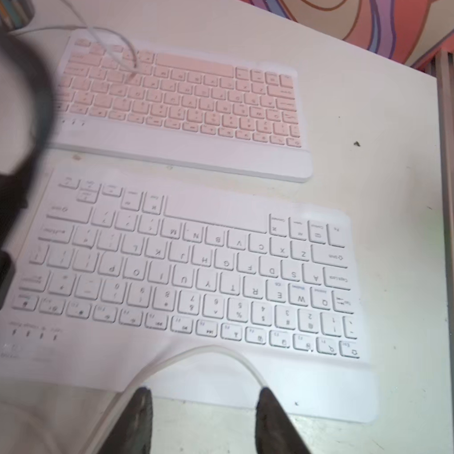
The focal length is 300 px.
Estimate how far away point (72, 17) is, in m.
0.329
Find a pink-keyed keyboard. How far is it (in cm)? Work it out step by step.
Location: (183, 93)
Edge pixels: (62, 73), (297, 111)
Size in the image = sqrt((297 - 62)^2 + (111 - 73)^2) = 238 px
True size ≈ 23.6 cm
Distance = focal length * true size / size in the image = 300 * 23.6 / 238 = 29.7 cm
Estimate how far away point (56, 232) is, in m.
0.215
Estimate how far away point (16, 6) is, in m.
0.294
